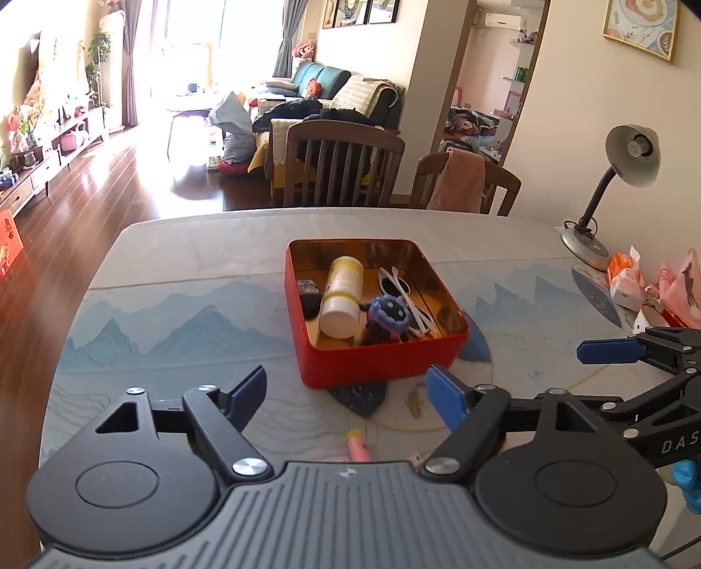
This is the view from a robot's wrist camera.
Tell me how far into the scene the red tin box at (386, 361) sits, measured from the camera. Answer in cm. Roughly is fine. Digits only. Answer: 32
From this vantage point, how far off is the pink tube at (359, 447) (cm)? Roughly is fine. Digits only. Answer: 27
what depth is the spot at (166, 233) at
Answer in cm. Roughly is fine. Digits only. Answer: 48
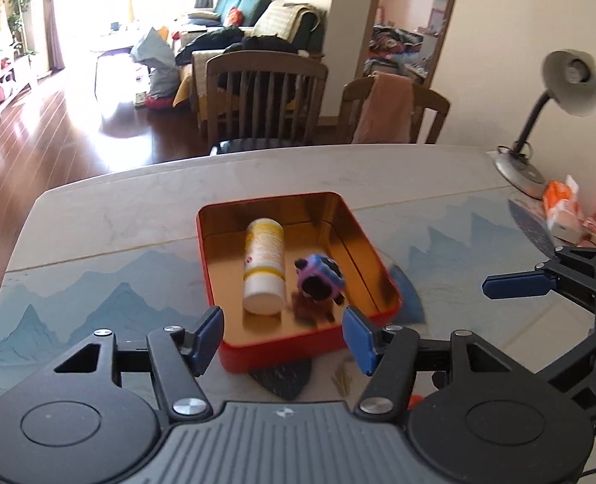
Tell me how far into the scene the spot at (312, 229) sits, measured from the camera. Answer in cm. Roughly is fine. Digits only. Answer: 43
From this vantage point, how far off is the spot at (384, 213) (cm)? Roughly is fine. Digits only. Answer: 48
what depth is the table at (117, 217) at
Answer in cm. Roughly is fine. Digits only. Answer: 40
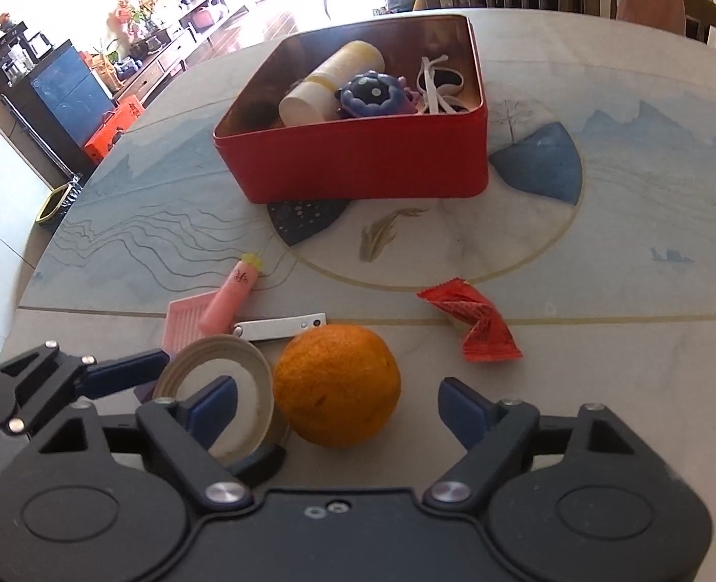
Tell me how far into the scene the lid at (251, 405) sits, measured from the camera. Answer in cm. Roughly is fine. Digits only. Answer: 17
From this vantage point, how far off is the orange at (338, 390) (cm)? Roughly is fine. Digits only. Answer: 13
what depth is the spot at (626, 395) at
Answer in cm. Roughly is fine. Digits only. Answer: 15
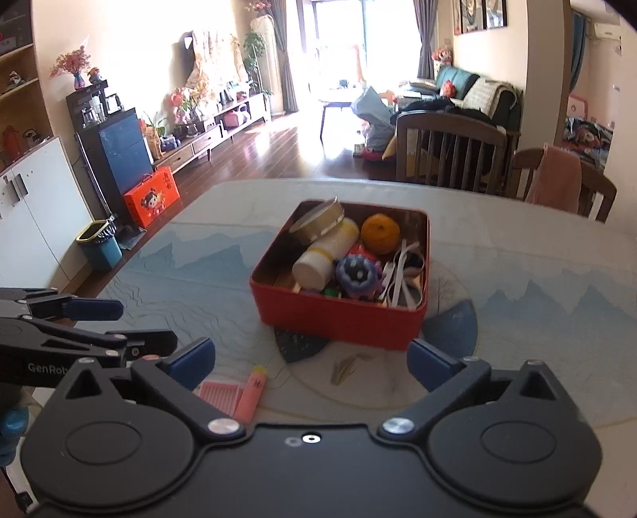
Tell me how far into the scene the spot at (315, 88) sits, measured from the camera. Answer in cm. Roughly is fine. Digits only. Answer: 407
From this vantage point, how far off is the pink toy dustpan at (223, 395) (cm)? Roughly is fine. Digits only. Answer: 26
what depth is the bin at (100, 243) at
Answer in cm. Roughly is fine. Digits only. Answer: 151
